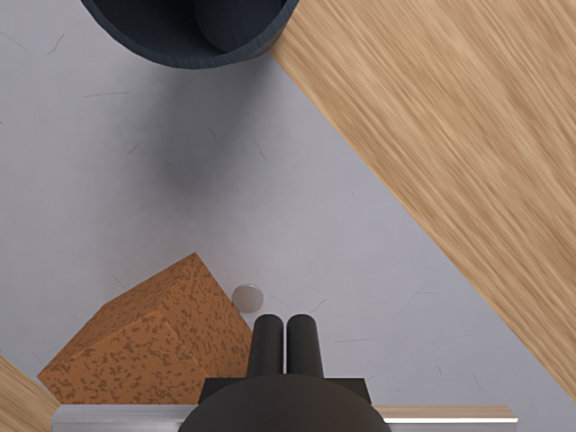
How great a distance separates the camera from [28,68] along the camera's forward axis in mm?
217

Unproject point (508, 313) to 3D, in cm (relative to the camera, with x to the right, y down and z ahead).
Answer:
(14.3, 6.3, 25.4)

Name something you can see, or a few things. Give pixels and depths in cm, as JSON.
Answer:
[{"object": "box", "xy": [154, 343], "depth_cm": 18.4}, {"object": "coin", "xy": [247, 298], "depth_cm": 25.3}]

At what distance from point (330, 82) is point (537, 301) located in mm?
190

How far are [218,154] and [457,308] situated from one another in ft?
0.59

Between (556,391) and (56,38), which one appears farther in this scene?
(556,391)

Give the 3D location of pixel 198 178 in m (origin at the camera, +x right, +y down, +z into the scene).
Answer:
(-0.053, -0.022, 0.233)

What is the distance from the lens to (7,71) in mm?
218

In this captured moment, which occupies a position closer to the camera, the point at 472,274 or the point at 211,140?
the point at 211,140

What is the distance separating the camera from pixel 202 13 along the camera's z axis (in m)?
0.20

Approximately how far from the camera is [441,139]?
22.3 cm

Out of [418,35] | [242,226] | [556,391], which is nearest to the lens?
[418,35]

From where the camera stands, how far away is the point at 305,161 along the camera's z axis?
0.749 feet

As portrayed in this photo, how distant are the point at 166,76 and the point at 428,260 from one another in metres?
0.19

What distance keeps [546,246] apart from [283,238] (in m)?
0.16

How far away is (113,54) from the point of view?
0.21m

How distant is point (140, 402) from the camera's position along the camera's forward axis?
194mm

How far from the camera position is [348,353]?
265 mm
